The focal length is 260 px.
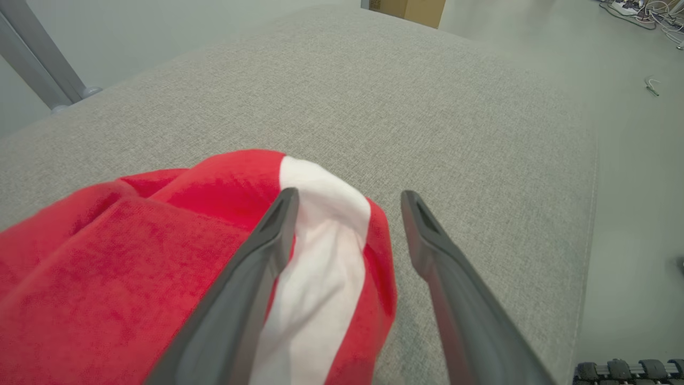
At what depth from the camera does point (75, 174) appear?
0.550 ft

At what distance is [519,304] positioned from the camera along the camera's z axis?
134mm

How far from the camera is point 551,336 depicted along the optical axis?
12.8 cm

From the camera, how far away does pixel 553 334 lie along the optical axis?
0.128m

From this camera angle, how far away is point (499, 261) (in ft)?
0.467

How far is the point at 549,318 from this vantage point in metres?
0.130
